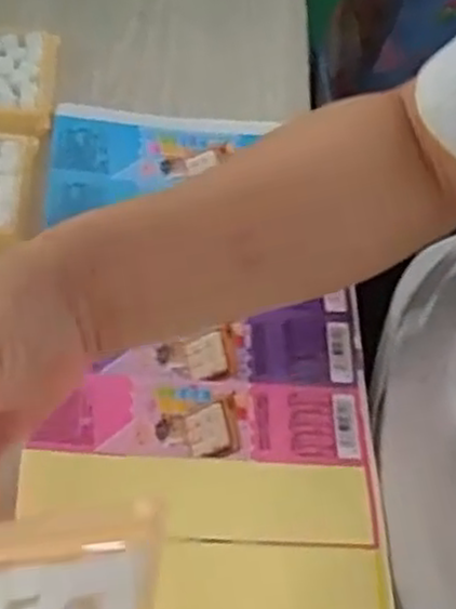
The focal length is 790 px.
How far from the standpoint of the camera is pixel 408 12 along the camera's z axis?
0.846m

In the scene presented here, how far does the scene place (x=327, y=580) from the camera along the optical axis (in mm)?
378

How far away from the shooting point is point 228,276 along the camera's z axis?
318mm

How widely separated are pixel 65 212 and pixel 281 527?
0.206m

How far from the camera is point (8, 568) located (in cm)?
20.9

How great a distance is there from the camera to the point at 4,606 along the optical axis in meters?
0.211

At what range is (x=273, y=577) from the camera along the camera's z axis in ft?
1.228

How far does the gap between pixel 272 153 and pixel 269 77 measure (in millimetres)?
393

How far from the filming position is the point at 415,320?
44.6 cm

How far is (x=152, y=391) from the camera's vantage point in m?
0.403

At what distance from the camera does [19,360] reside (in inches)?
9.63

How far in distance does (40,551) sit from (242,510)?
18.0 centimetres

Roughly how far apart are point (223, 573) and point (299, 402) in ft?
0.310

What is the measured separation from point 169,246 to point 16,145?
0.197 m

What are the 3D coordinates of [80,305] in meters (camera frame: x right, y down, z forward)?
(-0.053, 0.000, 0.276)

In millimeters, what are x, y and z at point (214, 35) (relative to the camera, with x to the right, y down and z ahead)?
(-13, -235, 678)

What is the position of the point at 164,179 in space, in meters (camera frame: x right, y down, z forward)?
(-0.038, -0.075, 0.464)

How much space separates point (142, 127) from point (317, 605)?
0.281m
